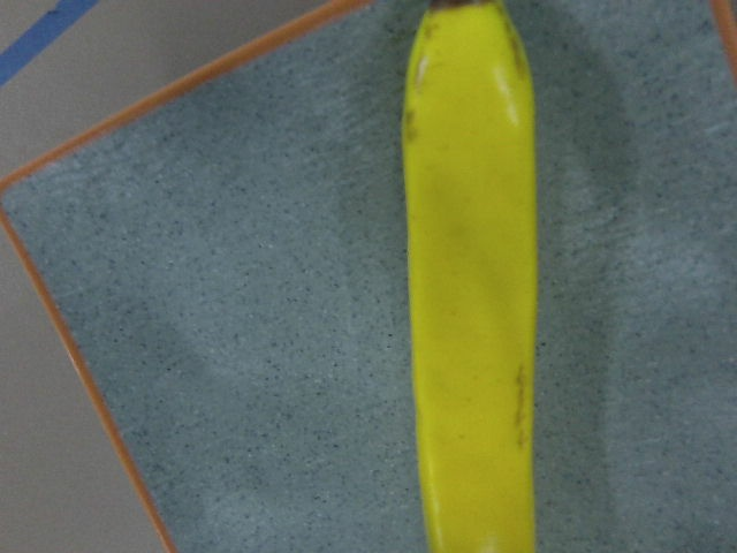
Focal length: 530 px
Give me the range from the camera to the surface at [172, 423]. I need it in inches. Approximately 7.2 inches
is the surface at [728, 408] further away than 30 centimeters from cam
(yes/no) No
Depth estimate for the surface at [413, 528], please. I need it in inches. Approximately 7.1 inches
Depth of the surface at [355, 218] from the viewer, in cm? Approximately 16.5 centimeters
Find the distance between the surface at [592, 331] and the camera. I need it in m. Approximately 0.158 meters
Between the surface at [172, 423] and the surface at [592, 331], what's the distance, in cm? Approximately 14.1 centimeters
